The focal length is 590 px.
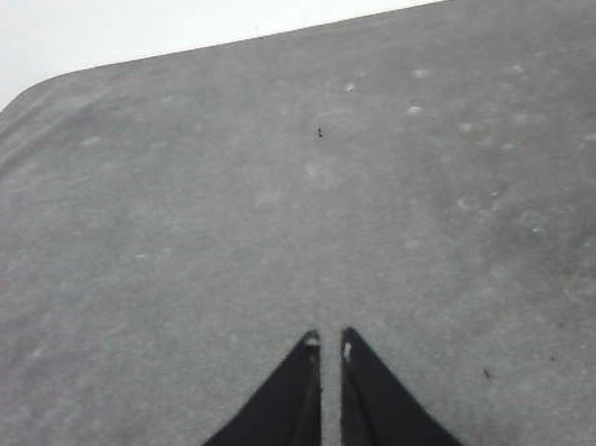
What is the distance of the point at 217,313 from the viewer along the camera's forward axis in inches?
12.67

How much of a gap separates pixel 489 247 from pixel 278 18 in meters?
0.468

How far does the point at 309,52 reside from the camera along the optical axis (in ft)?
2.056

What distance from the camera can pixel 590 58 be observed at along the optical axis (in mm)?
475

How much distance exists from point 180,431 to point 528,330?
6.35 inches

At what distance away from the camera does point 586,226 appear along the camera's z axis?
0.313 meters

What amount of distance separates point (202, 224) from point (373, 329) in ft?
0.512

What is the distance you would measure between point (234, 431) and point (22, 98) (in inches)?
28.21

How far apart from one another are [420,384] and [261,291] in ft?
0.355

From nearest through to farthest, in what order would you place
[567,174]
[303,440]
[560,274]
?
[303,440] < [560,274] < [567,174]

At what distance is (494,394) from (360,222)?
143mm

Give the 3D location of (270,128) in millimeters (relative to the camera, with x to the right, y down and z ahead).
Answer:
(-23, -79, 493)

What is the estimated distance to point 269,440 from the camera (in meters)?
0.083

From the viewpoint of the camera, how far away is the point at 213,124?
1.723 feet

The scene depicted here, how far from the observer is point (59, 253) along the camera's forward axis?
40.5 centimetres

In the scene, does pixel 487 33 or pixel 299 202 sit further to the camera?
pixel 487 33

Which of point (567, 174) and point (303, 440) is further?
point (567, 174)

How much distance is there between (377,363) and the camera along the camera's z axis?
106 millimetres

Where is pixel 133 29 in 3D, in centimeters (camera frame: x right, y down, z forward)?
(-19.2, -22.7, 70.1)

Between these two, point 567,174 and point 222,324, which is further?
point 567,174

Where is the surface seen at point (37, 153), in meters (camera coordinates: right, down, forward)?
(-0.237, -0.064, 0.555)

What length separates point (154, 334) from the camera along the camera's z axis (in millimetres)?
320

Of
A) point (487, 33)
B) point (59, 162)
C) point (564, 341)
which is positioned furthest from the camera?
point (487, 33)
